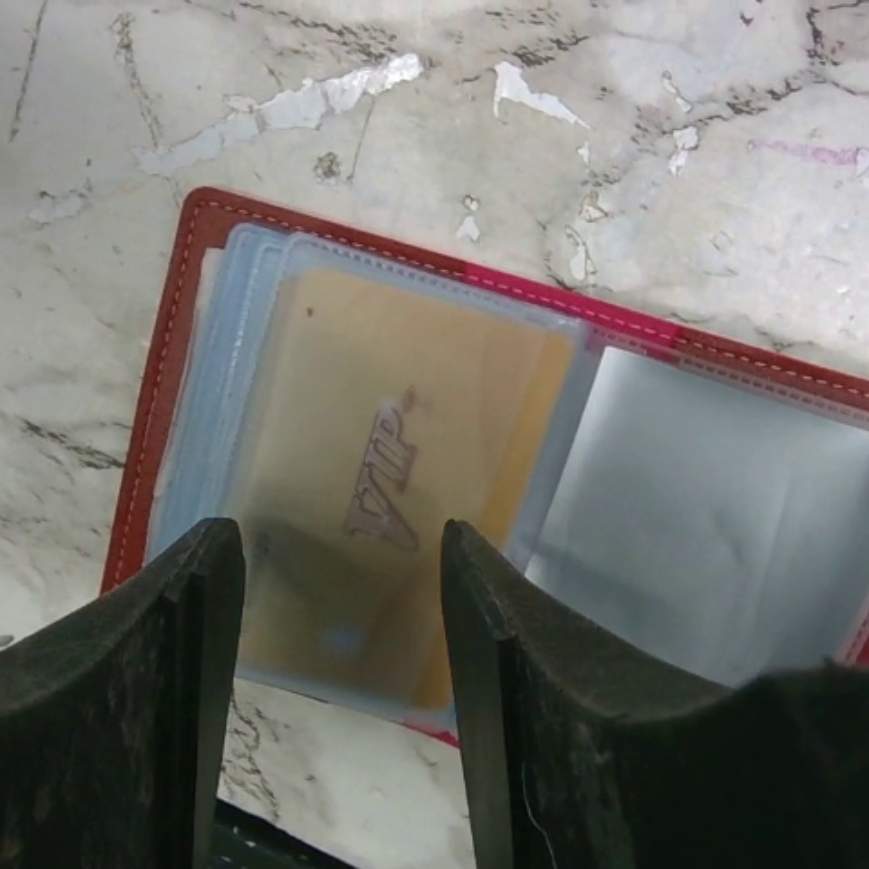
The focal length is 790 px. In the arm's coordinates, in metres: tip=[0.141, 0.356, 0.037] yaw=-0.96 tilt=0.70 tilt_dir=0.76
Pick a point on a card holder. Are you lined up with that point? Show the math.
Card holder: pixel (391, 390)
Spot straight below the gripper: (349, 519)
Offset right in the picture ≈ 0.009 m
Offset up in the picture ≈ 0.027 m
Picture right, in the arm's axes = (cos(yaw), sin(yaw)) = (cos(-0.96), sin(-0.96)) = (0.574, -0.819)
Picture up, in the arm's axes = (-sin(yaw), cos(yaw)) = (0.819, 0.574)
Move = offset right × picture right + offset up × picture up = 0.009 × (0.574, -0.819) + 0.027 × (0.819, 0.574) = (0.027, 0.008) m
Target = tip + move = (0.141, 0.356) + (0.027, 0.008) = (0.168, 0.364) m
Distance to move = √(0.027² + 0.008²) = 0.028 m
Lined up (within 0.02 m)? 0.028 ≥ 0.02, so no
